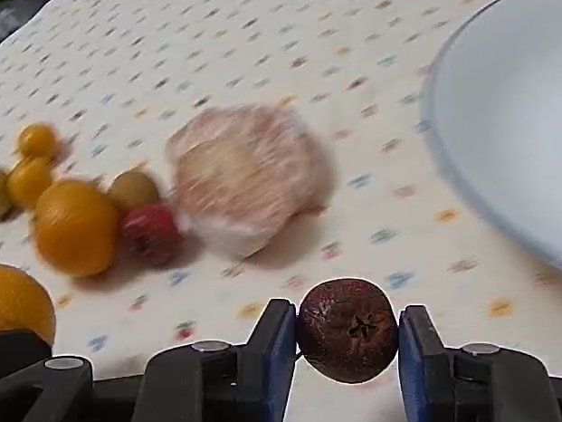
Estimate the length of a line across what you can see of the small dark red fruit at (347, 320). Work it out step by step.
True size ≈ 2.1 cm
Endpoints: (347, 278), (347, 382)
Size in the image = 382 − 278 = 104 px
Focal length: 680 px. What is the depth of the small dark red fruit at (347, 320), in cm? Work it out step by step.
Distance from the camera = focal length × true size ÷ size in the image = 680 × 2.1 ÷ 104 = 13.7 cm
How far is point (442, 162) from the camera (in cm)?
21.7
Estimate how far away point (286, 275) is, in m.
0.251
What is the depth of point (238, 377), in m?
0.099
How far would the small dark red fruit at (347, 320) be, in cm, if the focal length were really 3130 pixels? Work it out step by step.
Distance from the camera = focal length × true size ÷ size in the image = 3130 × 2.1 ÷ 104 = 63.2 cm
